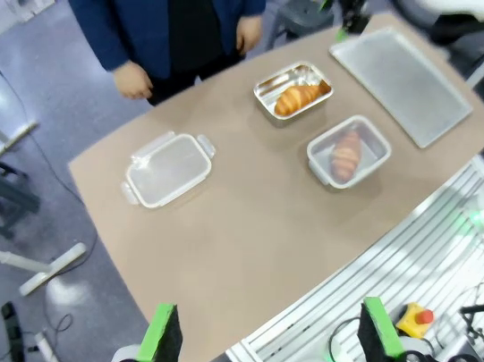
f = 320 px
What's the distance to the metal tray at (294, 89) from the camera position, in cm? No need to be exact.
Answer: 77 centimeters
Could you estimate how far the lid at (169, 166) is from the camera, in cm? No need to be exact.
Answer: 73 centimeters
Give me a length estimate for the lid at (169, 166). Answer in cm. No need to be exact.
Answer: 23 centimeters
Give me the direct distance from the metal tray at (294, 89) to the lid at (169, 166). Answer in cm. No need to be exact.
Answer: 36 centimeters
